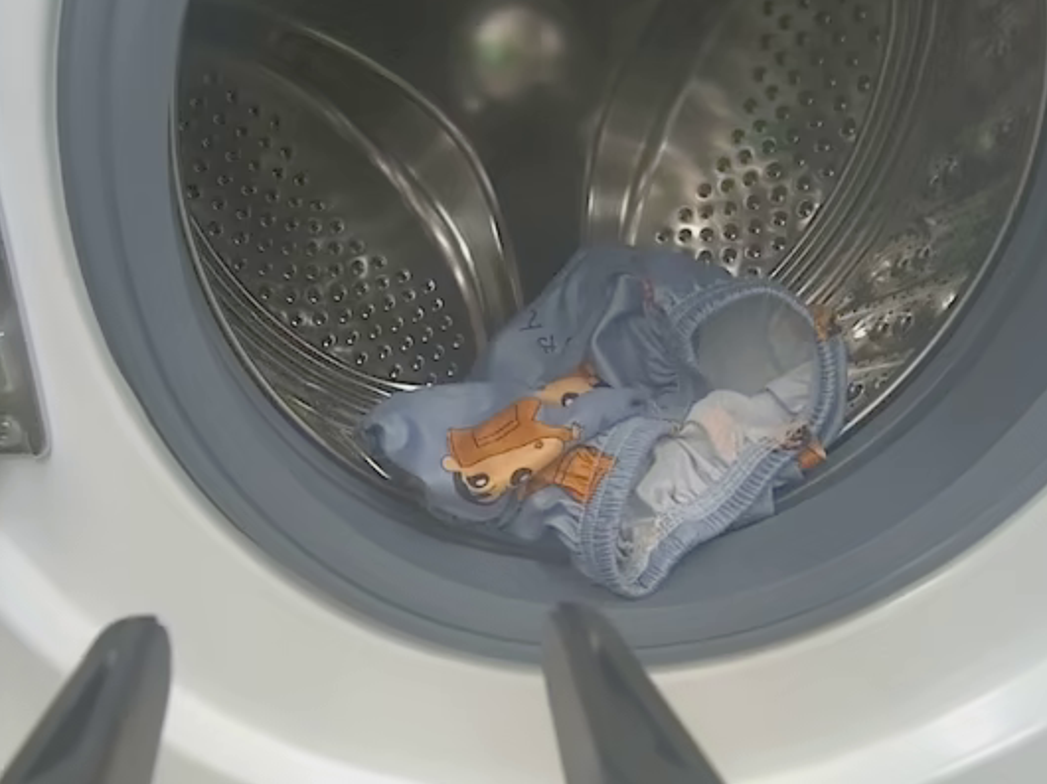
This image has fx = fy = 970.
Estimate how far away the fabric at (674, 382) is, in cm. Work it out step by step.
Real size: about 14.8 cm
Edge pixels: (482, 529), (790, 294)
Apparent size = sqrt((790 - 482)^2 + (529 - 294)^2) = 387 px
Distance from the camera = focal length * real size / apparent size = 970 * 14.8 / 387 = 37.1 cm
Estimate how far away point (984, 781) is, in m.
0.370
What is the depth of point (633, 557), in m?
0.372
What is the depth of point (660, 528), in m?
0.377
